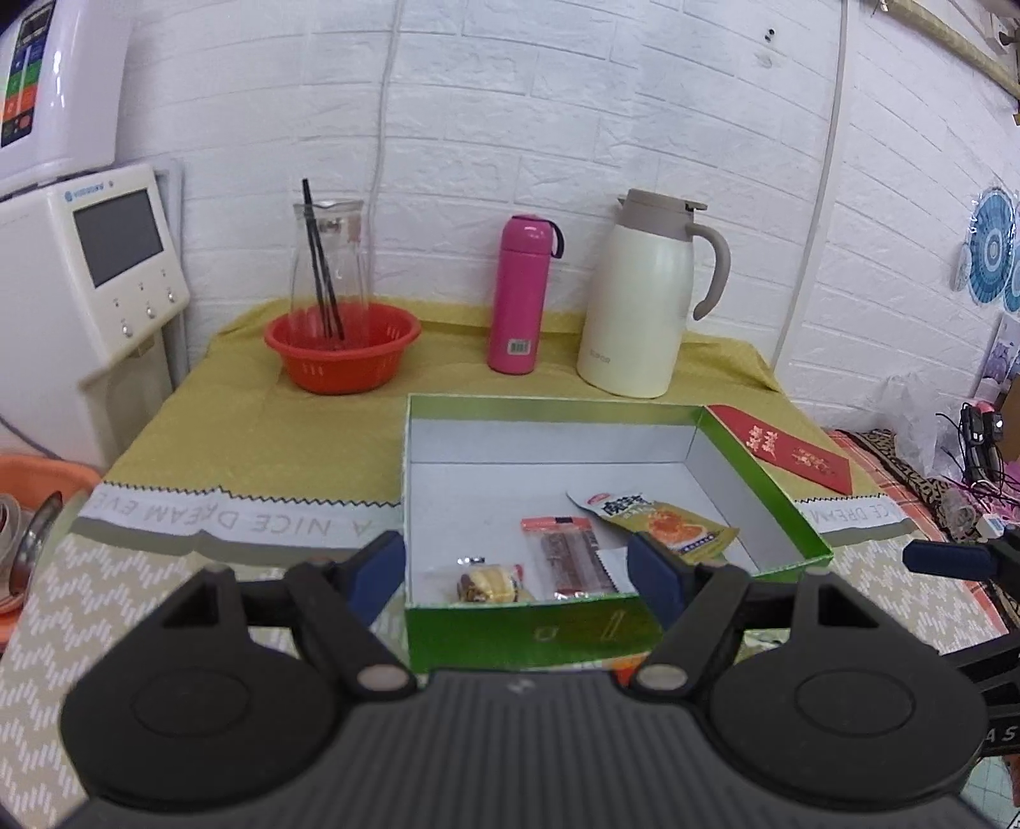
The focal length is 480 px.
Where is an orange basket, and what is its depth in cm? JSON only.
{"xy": [356, 370], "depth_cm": 48.1}
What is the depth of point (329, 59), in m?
0.433
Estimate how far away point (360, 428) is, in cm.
45.3
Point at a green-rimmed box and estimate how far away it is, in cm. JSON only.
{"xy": [486, 464], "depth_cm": 42.7}
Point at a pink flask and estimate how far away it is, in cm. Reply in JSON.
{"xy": [526, 249], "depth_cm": 54.1}
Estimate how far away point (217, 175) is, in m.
0.479
